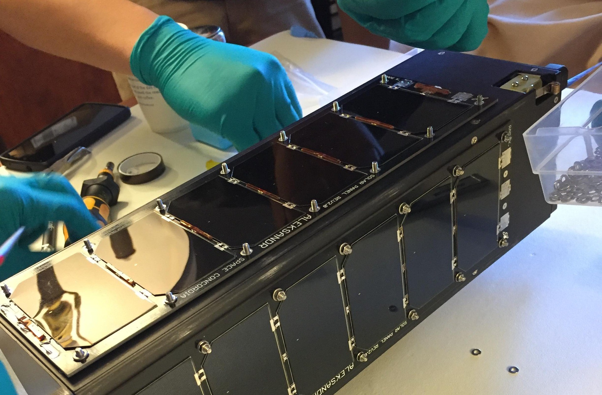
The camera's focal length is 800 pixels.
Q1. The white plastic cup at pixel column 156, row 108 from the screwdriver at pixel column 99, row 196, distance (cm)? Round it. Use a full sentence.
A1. The actual distance between the white plastic cup at pixel column 156, row 108 and the screwdriver at pixel column 99, row 196 is close to 13 cm.

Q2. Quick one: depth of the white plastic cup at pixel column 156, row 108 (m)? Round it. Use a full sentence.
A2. The distance between the lens and the white plastic cup at pixel column 156, row 108 is 0.75 m.

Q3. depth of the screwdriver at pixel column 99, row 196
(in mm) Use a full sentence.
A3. From the lens, the screwdriver at pixel column 99, row 196 is about 654 mm away.

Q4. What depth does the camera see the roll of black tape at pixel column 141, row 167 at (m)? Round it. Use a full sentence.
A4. The camera sees the roll of black tape at pixel column 141, row 167 at a depth of 0.71 m.

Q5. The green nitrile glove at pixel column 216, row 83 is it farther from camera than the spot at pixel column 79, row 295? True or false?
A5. True

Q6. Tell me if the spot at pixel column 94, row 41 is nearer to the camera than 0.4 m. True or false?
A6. False

